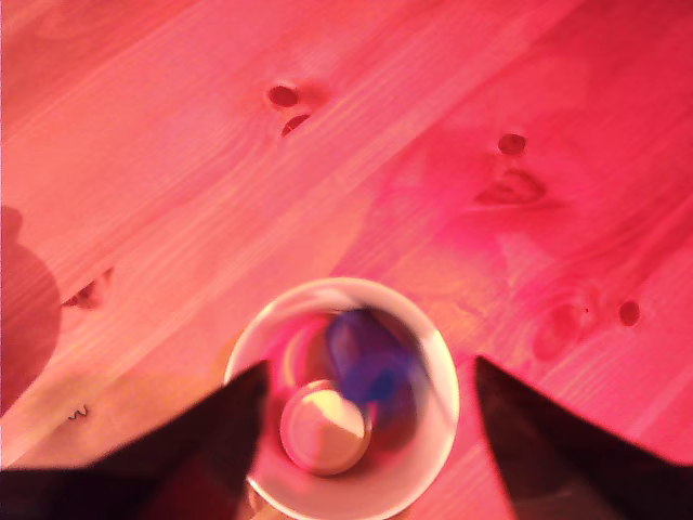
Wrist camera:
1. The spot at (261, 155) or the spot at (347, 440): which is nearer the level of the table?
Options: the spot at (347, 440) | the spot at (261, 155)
the spot at (261, 155)
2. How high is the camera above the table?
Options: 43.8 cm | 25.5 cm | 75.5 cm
25.5 cm
